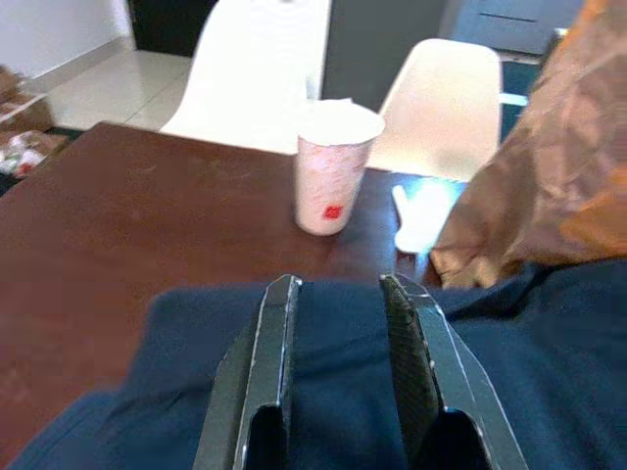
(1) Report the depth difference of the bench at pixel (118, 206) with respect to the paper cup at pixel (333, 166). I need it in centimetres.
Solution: 9.2
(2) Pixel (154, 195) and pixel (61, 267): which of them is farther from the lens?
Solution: pixel (154, 195)
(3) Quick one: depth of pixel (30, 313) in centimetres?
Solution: 32.3
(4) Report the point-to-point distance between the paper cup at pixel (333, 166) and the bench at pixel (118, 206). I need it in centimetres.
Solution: 25.1
